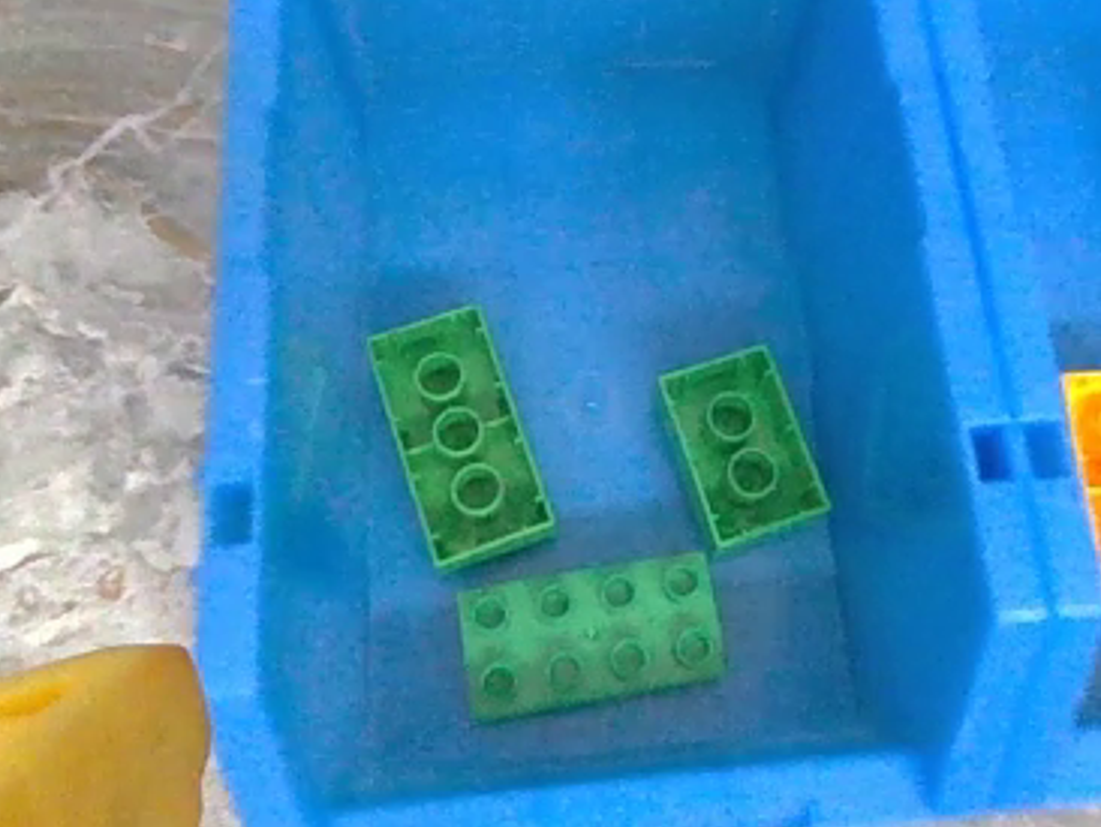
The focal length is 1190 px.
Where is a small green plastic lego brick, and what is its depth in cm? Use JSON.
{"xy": [591, 636], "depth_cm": 29.2}
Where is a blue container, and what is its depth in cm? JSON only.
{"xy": [940, 88], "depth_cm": 25.9}
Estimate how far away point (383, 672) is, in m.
0.301
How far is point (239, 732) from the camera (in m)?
0.205
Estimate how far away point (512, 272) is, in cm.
34.7
